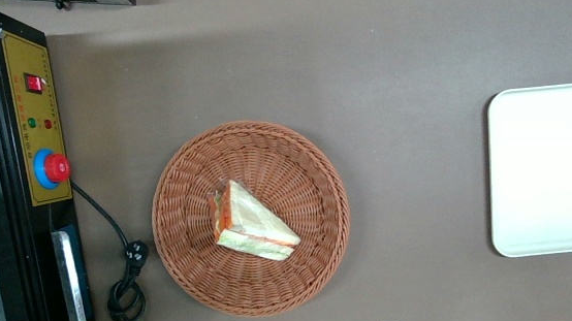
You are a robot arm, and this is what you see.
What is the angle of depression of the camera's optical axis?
around 88°
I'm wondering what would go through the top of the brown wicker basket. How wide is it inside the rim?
around 10.8 in
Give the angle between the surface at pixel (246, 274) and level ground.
around 4°
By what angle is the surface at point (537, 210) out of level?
around 1°
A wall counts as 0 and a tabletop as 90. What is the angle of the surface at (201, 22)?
around 90°
